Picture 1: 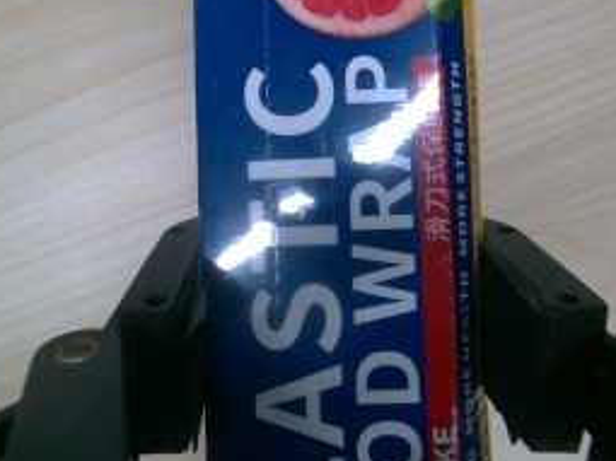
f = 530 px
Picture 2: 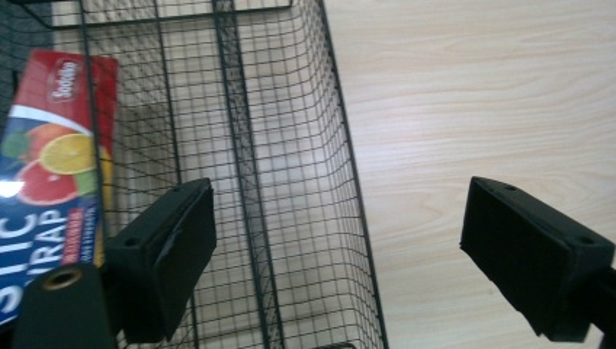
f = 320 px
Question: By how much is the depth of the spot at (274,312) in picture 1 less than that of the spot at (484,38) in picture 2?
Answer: 11.3 inches

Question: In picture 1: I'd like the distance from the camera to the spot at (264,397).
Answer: 3.0 inches

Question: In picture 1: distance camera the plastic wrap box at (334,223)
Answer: 3.0 inches

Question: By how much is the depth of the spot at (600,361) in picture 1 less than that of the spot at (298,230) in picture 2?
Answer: 9.5 inches

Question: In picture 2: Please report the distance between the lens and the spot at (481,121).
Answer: 13.7 inches

